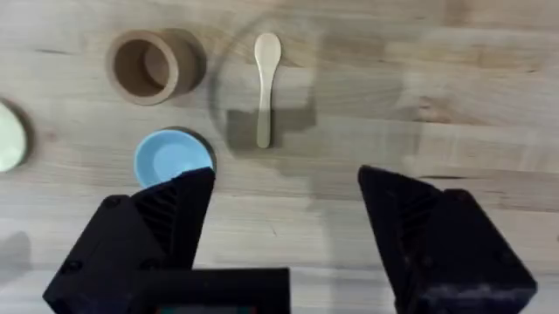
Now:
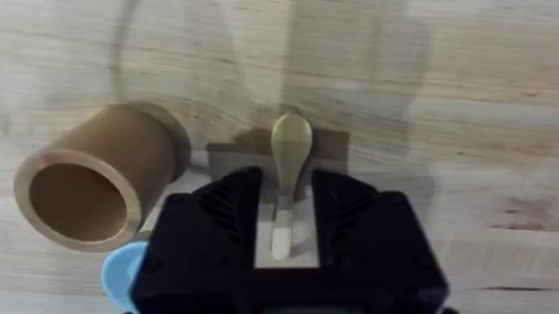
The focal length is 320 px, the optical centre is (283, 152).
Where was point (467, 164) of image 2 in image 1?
[387, 69]
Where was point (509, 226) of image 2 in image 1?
[425, 120]
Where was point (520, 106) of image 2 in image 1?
[414, 26]
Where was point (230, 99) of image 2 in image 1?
[228, 24]
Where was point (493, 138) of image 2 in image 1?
[401, 49]
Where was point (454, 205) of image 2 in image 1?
[383, 102]
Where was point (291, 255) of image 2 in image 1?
[272, 147]
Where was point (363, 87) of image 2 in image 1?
[312, 14]
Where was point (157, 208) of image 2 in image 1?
[179, 107]
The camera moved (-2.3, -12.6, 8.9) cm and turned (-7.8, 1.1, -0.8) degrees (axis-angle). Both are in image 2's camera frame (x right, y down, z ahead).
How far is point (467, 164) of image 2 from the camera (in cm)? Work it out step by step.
Same point in image 1: (387, 69)
Lens distortion: small
Without the rotation = (387, 69) rotated by (7.8, -1.1, 0.8) degrees = (386, 23)
Parallax in y = 23 - 164 = -141 px
Pixels from centre = 23 - 152 = -129 px
Depth = (focal length × move down - pixels from centre × move ahead) / parallax = (320 × (-12.6) - (-129) × 8.9) / (-141) = (-4032 - (-1148.1)) / (-141) = -2883.9 / (-141) = 20.5 cm
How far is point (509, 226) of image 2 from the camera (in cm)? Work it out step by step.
Same point in image 1: (425, 120)
Lens distortion: small
Without the rotation = (425, 120) rotated by (7.8, -1.1, 0.8) degrees = (422, 78)
Parallax in y = 78 - 226 = -148 px
Pixels from centre = 78 - 152 = -74 px
Depth = (focal length × move down - pixels from centre × move ahead) / parallax = (320 × (-12.6) - (-74) × 8.9) / (-148) = (-4032 - (-658.6)) / (-148) = -3373.4 / (-148) = 22.8 cm
